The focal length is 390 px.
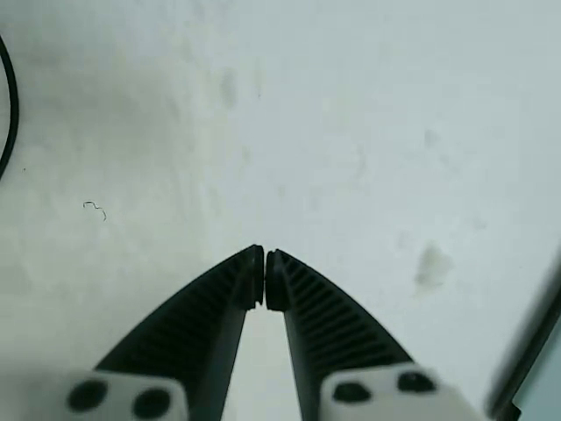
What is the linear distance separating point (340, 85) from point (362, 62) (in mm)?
15

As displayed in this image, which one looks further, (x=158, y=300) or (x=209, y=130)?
(x=158, y=300)

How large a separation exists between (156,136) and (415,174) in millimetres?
141

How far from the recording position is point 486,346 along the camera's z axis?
256 mm

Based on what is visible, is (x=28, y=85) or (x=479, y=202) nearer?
(x=28, y=85)

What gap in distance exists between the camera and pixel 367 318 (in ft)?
0.334

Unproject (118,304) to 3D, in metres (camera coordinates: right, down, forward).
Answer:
(-0.101, 0.055, 0.234)

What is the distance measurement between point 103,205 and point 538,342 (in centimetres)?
27.5

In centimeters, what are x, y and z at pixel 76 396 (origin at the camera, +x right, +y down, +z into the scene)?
(-3.9, 3.4, 7.3)

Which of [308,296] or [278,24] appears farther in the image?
[278,24]

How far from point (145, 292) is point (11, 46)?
14.3 centimetres

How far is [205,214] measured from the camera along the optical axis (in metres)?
0.220

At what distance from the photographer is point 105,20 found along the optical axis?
18.9cm

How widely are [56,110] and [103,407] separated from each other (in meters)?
0.176

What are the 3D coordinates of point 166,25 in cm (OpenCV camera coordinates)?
(-5.9, -8.9, 19.1)

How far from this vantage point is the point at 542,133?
0.217 m

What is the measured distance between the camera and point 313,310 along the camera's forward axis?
10.6 centimetres

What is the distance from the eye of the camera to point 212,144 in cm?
20.9

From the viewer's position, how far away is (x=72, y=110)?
0.658ft

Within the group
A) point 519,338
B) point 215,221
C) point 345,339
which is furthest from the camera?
point 519,338

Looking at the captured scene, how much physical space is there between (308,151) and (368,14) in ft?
0.238

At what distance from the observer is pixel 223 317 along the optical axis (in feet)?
0.337

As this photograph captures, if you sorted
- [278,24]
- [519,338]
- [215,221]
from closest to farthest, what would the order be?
1. [278,24]
2. [215,221]
3. [519,338]
